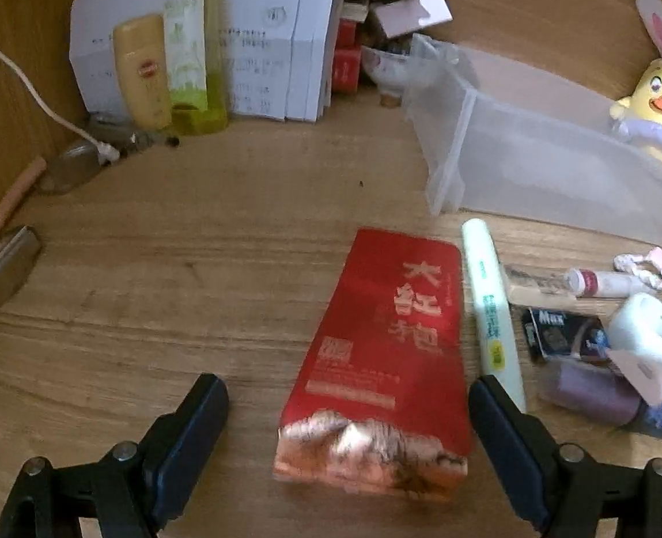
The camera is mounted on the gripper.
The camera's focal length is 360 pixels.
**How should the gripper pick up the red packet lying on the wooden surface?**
Close the jaws gently on its two long sides so the soft packet isn't crushed or torn.

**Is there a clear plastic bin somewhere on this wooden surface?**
Yes, a translucent plastic bin sits toward the back right.

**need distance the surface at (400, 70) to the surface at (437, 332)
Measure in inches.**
~10.5 inches.

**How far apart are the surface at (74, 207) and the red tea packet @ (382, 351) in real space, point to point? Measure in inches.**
~8.7 inches.

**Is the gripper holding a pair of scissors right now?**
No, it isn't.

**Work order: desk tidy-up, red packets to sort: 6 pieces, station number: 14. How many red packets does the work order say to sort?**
The work order says to sort 6 pieces.

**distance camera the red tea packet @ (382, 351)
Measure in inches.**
~4.7 inches.

